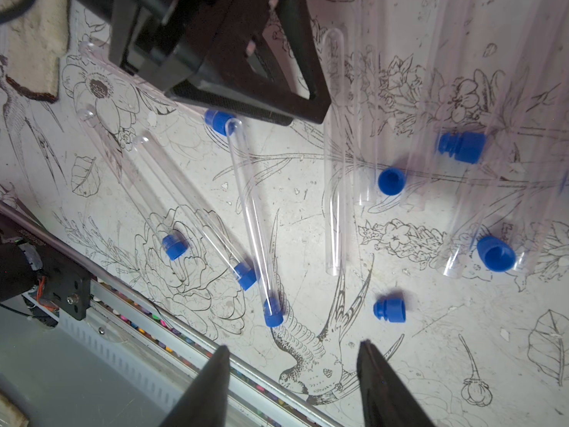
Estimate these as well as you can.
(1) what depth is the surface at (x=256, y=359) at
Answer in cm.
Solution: 25.7 centimeters
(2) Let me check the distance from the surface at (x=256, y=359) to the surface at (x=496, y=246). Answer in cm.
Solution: 22.0 centimeters
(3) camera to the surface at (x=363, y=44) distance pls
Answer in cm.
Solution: 15.7 centimeters
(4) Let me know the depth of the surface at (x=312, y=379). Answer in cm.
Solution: 23.6 centimeters
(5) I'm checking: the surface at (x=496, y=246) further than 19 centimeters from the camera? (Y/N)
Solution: N
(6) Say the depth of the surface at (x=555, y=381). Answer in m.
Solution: 0.161 meters
